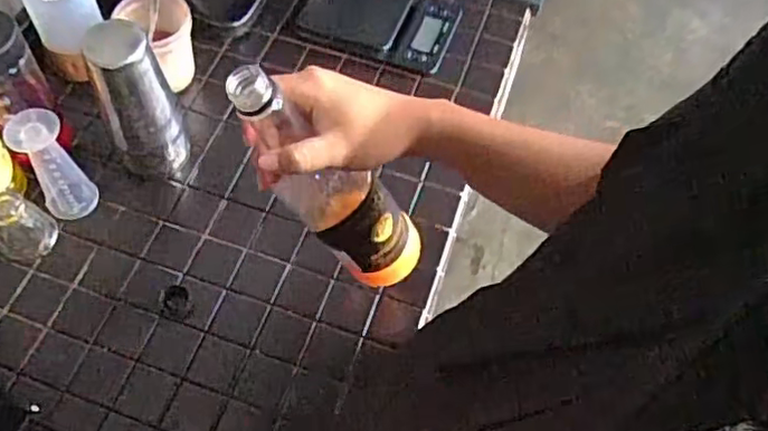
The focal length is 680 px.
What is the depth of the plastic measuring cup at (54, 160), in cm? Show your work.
Endpoints: (19, 112), (86, 216)
True size ~ 12.8 cm
Size in the image = sqrt((86 - 19)**2 + (216 - 112)**2) = 124 px
Distance from the camera = focal length * true size / size in the image = 680 * 12.8 / 124 = 70.2 cm
